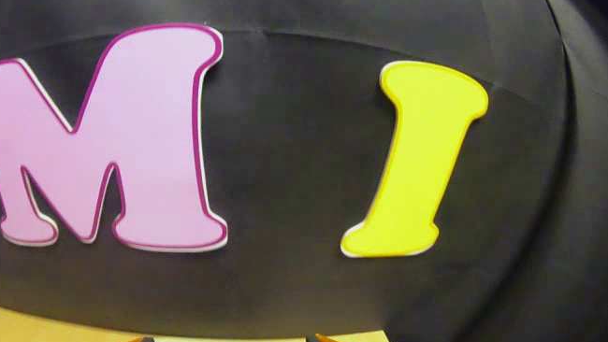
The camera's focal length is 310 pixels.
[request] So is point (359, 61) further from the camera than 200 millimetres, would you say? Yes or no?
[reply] Yes
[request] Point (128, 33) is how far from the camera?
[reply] About 241 millimetres
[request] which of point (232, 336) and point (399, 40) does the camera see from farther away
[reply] Point (232, 336)
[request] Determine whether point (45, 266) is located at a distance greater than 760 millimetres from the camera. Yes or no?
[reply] No
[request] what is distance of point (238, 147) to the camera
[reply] About 316 millimetres
